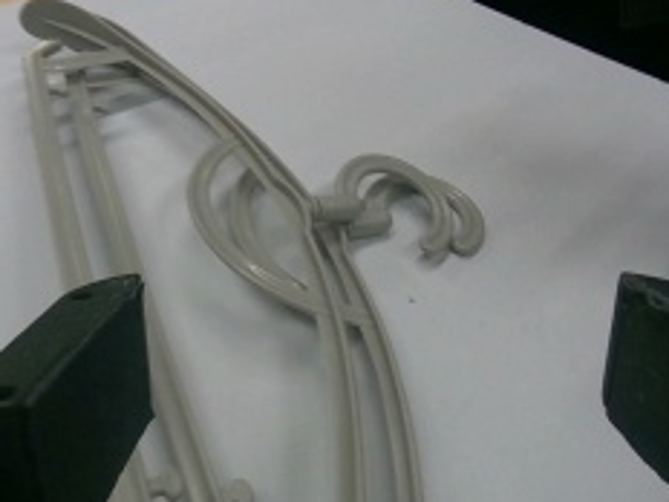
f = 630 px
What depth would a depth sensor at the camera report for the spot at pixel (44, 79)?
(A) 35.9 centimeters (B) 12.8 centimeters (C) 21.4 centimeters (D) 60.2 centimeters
A

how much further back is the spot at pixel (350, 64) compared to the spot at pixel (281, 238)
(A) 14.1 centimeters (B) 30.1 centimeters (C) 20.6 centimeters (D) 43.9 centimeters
A

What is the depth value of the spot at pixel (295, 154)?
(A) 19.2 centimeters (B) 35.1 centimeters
B

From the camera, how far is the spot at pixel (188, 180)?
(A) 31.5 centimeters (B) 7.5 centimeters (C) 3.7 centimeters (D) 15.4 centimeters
A

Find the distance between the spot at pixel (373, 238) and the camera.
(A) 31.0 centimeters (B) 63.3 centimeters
A

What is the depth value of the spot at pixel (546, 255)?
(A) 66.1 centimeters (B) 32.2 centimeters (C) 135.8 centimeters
B

